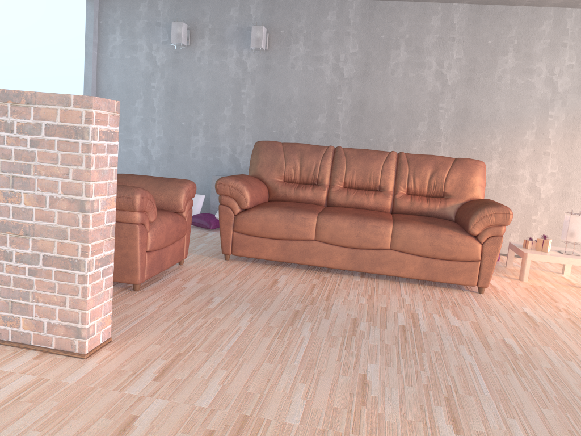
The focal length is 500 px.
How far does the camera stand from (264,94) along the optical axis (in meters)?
5.46

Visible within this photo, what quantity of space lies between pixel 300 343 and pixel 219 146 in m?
3.59

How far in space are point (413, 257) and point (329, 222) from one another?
0.66m

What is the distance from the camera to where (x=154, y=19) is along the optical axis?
558 centimetres

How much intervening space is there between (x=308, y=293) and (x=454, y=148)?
275 centimetres

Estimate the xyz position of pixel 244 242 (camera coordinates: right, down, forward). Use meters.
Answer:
(-0.36, 0.19, 3.88)

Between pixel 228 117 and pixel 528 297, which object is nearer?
pixel 528 297

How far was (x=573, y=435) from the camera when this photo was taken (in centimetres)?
181

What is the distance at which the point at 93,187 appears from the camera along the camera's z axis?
199 cm

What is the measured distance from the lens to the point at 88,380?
189 centimetres

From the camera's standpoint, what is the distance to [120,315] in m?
2.58

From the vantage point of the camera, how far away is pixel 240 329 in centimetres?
254

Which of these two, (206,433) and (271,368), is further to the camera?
(271,368)

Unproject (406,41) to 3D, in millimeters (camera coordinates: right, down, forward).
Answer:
(1184, -1797, 5133)

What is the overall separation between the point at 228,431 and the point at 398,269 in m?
2.30

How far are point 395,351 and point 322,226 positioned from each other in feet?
4.79

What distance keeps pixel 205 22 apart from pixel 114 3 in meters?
1.09

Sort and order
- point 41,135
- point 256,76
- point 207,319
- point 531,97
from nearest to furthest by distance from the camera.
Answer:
point 41,135 < point 207,319 < point 531,97 < point 256,76

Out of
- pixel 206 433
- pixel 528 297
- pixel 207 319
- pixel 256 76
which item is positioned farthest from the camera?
pixel 256 76

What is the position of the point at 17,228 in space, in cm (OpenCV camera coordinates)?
(-111, 4, 205)

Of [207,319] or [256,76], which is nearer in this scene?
[207,319]

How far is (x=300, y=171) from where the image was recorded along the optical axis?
4453 mm

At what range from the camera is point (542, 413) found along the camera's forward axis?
6.41 feet
